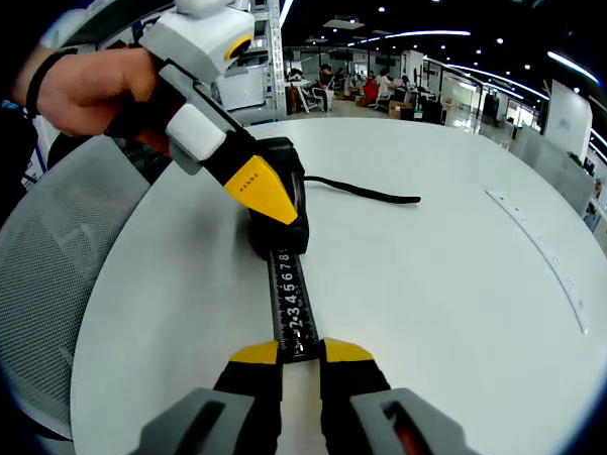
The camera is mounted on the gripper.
the point at (353,217) distance from lens (centimetres): 21.9
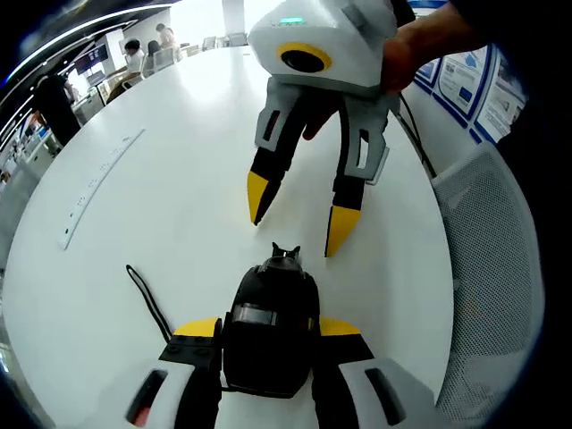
the point at (237,279) distance from lens (centimetres): 17.0
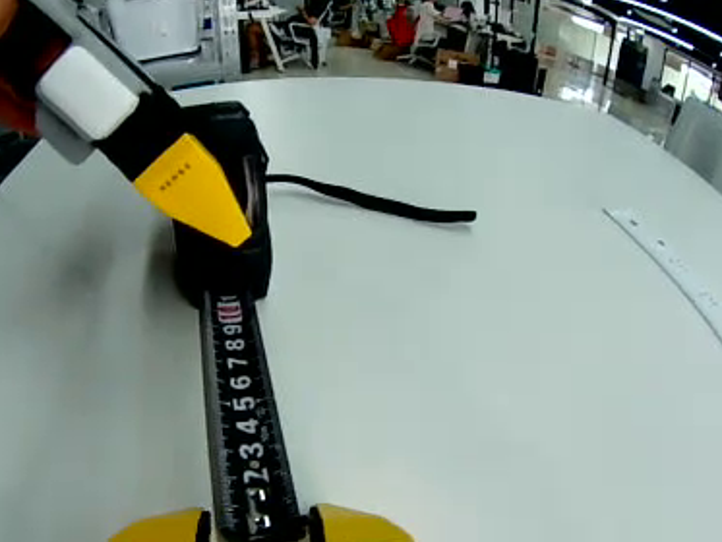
the point at (341,60) distance from lens (centimetres): 439.0
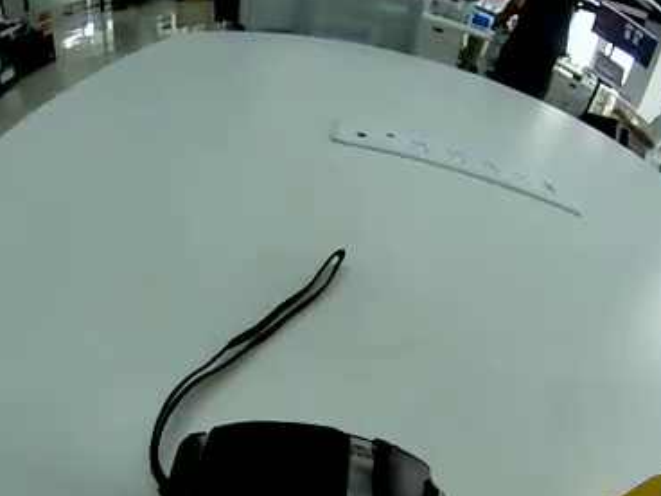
the point at (135,390) distance from lens (centimetres): 16.4
